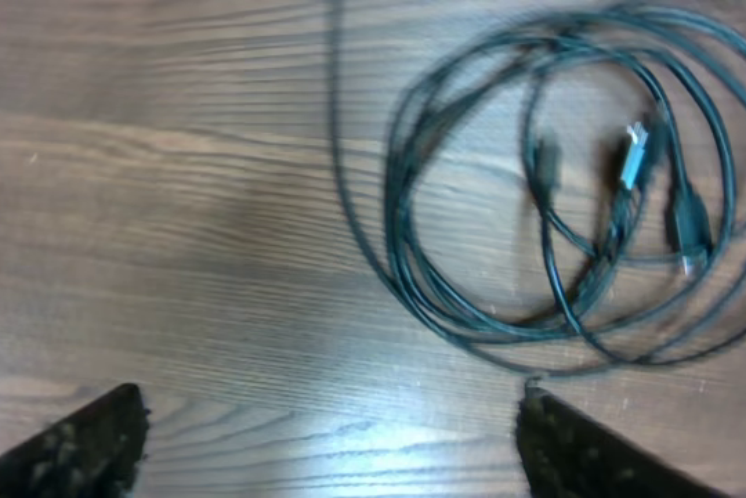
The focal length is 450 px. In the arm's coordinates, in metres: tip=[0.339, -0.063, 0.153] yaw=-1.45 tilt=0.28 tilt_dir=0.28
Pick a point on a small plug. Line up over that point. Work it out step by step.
Small plug: pixel (687, 216)
Spot straight below the gripper: (346, 259)
Error right in the picture ≈ 0.178 m
Error up in the picture ≈ 0.029 m
Picture right, in the arm's axes = (cos(yaw), sin(yaw)) = (cos(-1.45), sin(-1.45)) = (0.121, -0.993)
Picture up, in the arm's axes = (-sin(yaw), cos(yaw)) = (0.993, 0.121)
Move = error right × picture right + error up × picture up = 0.178 × (0.121, -0.993) + 0.029 × (0.993, 0.121) = (0.050, -0.173) m
New position = tip + move = (0.339, -0.063) + (0.050, -0.173) = (0.389, -0.236) m
Distance to move = √(0.050² + (-0.173)²) = 0.180 m
Lined up already (within 0.02 m)? 0.180 ≥ 0.02, so no
